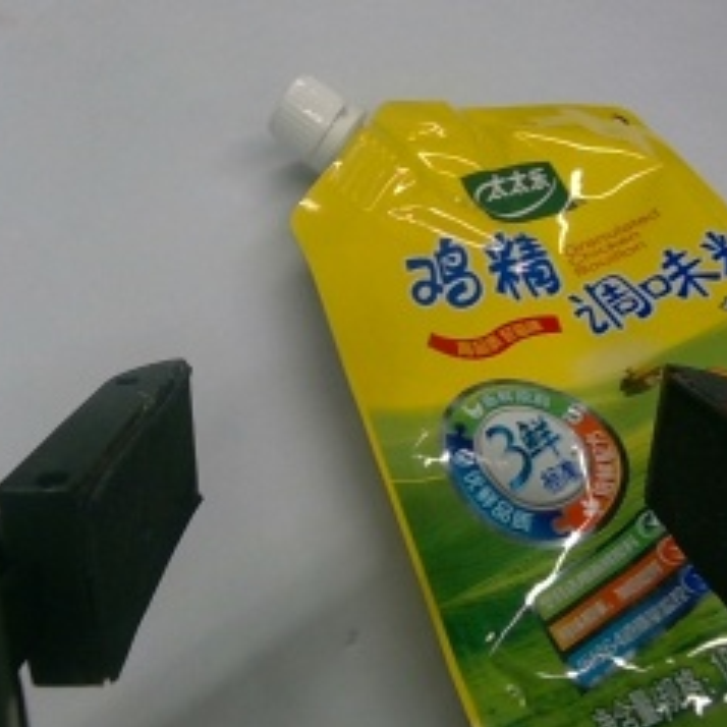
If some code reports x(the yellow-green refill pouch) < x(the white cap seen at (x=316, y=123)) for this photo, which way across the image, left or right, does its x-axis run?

left

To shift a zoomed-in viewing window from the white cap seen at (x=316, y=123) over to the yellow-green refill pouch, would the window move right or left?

right

